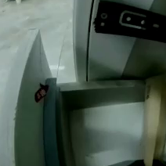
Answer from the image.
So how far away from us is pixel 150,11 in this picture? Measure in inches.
3.7 in
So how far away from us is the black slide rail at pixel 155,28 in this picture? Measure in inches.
4.2 in
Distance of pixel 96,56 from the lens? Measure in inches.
6.0 in
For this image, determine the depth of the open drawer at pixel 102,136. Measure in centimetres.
18.4 cm
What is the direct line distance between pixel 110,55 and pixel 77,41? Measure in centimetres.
4.2 cm
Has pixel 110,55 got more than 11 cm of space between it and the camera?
Yes
